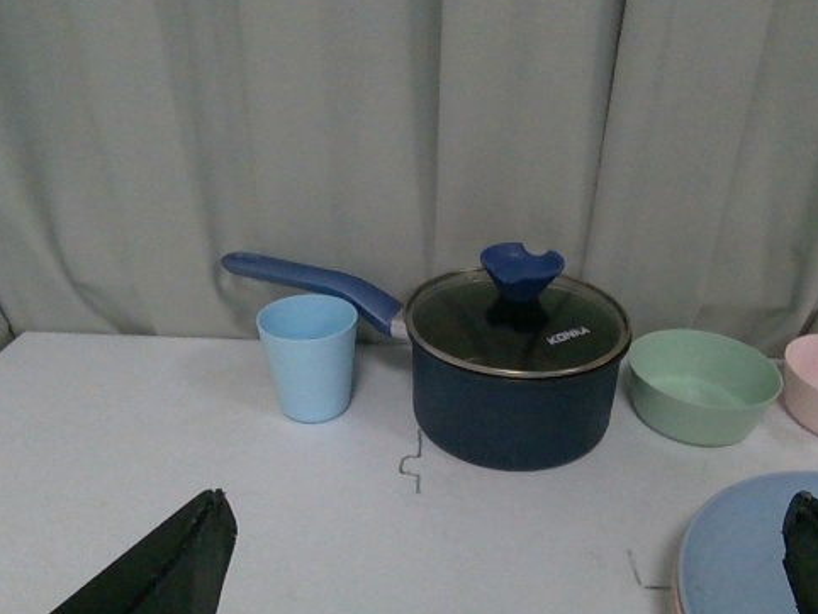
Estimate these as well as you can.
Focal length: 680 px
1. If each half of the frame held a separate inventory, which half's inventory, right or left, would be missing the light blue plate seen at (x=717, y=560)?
Left
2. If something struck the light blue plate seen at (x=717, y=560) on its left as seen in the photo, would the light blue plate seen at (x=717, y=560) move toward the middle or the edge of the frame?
The edge
